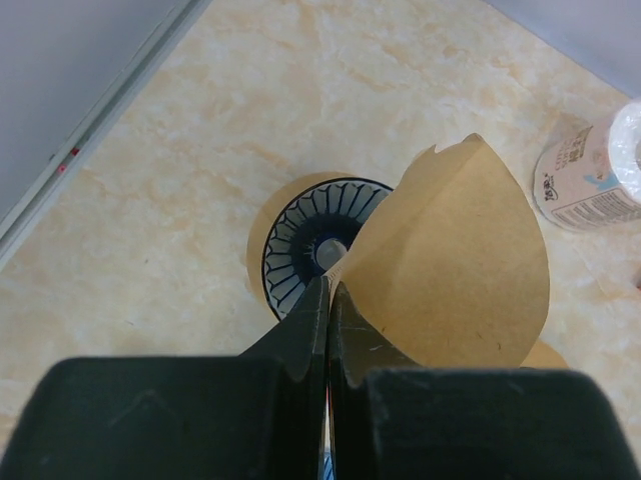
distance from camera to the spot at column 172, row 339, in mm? 378 millimetres
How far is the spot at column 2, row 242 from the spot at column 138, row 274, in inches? 5.3 inches
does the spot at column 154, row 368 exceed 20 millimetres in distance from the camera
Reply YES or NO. YES
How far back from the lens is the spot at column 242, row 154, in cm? 41.6 centimetres
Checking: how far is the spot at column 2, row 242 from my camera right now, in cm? 37.5 centimetres
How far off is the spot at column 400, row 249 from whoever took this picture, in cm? 14.7 centimetres
